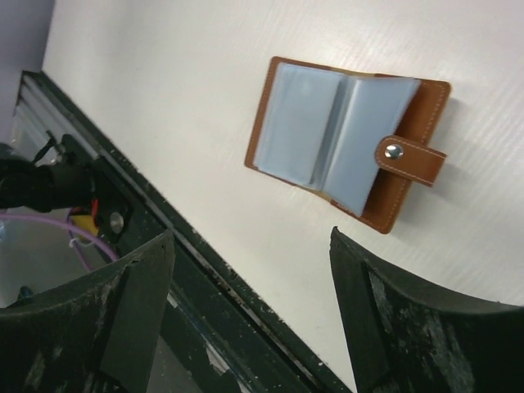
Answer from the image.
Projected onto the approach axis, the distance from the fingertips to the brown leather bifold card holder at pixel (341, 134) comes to 11.9 cm.
